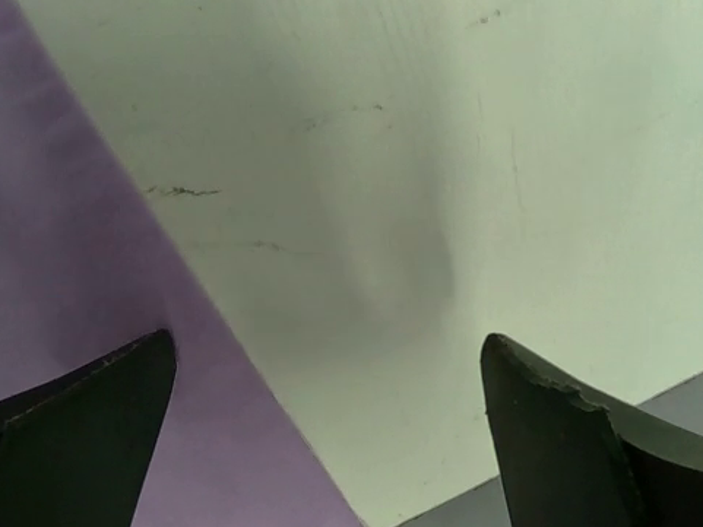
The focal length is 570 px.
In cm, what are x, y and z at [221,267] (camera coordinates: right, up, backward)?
(-3.2, -0.1, -14.2)

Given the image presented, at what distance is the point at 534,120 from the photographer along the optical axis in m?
0.147

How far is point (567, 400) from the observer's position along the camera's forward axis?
96 millimetres

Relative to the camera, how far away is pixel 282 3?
115mm

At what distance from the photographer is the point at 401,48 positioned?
0.127 meters

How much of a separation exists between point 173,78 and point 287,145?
2.8 cm

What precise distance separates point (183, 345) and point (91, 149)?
0.056m

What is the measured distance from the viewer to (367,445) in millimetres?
194

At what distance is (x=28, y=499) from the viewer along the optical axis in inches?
3.23

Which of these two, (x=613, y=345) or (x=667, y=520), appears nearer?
(x=667, y=520)

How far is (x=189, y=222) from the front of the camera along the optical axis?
0.133m

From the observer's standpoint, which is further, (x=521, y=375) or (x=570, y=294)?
(x=570, y=294)

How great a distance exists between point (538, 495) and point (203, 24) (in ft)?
0.362

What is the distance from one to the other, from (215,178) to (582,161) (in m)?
0.099

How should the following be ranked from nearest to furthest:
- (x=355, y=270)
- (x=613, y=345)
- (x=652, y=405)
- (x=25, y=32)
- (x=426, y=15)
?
(x=25, y=32), (x=426, y=15), (x=355, y=270), (x=613, y=345), (x=652, y=405)

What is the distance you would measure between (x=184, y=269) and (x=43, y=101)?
0.047 m

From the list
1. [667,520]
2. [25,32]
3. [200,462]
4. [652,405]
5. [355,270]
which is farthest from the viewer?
[652,405]

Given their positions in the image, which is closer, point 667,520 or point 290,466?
point 667,520

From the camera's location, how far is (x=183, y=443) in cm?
16.9

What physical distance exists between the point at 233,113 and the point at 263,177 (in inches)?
0.65

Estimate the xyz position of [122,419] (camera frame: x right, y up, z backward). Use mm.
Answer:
(-47, -32, -116)

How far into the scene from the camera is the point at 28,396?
0.317 feet

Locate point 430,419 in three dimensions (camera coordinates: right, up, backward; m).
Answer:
(0.027, -0.054, -0.196)
